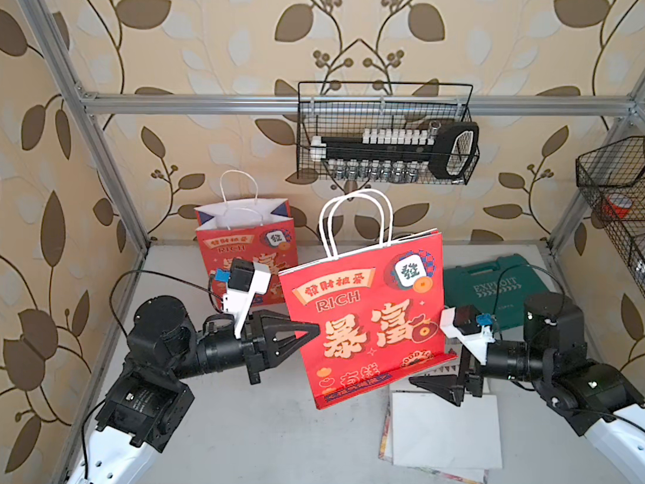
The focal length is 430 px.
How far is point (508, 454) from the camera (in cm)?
86.3
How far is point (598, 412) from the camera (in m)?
0.49
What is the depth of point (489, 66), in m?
0.88
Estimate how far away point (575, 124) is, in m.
0.98
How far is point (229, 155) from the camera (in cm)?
104.6
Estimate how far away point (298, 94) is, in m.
0.90
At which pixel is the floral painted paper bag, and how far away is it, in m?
(477, 477), 0.830 m
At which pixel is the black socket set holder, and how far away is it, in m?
(451, 150), 0.853 m
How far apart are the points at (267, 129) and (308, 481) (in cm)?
76.0
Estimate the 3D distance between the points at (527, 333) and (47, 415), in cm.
89.0
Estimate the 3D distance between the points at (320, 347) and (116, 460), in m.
0.27
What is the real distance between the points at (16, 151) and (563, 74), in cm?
107.4
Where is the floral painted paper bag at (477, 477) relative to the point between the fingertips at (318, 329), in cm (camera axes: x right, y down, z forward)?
30.1, 30.8, 25.3
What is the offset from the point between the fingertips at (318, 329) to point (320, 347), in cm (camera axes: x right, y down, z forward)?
0.2, 2.6, 1.2
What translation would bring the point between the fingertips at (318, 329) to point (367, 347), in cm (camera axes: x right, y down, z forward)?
6.9, 3.0, 3.8
